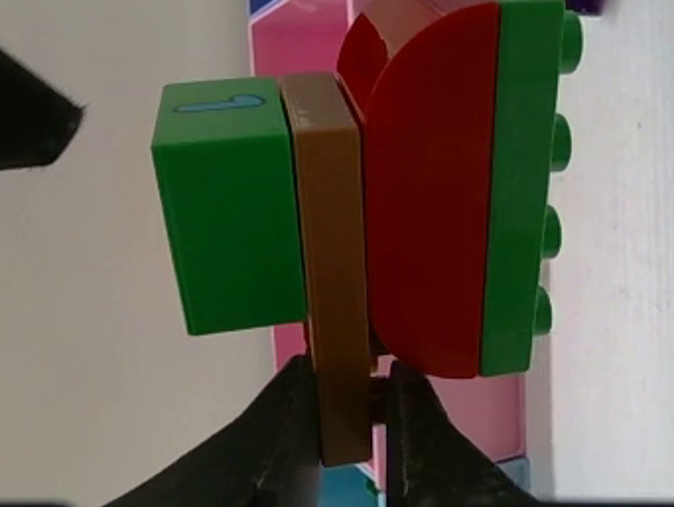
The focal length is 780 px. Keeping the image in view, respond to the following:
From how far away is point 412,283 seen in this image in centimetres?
12.3

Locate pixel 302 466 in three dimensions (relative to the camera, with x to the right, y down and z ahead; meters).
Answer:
(-0.005, 0.030, 0.107)

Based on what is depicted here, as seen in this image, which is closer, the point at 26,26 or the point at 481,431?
the point at 481,431

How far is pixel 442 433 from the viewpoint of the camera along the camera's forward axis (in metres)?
0.102

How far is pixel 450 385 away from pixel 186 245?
9.62 inches

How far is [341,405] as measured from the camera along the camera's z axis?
133 millimetres

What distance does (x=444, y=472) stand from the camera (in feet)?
0.290

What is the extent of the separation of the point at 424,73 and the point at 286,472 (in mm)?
57

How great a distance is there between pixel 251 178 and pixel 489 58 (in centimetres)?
3.8

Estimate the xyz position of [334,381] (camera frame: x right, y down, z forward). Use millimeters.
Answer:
(0, 22, 131)

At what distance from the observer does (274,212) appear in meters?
0.115

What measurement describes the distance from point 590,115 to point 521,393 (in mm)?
134

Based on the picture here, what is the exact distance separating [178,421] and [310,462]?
0.597 metres

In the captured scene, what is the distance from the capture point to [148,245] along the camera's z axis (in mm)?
668

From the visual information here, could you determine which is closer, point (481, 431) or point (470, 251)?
point (470, 251)

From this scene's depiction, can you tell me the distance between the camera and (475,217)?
0.119 metres

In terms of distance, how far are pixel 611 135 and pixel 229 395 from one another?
49.3cm

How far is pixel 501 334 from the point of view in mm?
129

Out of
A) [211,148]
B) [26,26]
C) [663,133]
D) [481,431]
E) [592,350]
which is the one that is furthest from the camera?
[26,26]

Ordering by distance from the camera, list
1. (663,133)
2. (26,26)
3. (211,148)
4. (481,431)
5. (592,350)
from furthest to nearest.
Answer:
(26,26)
(481,431)
(592,350)
(663,133)
(211,148)

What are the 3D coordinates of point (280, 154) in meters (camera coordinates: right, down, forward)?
(-0.008, -0.014, 0.111)

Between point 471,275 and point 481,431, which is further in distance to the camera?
point 481,431

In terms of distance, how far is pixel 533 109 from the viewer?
0.367 ft
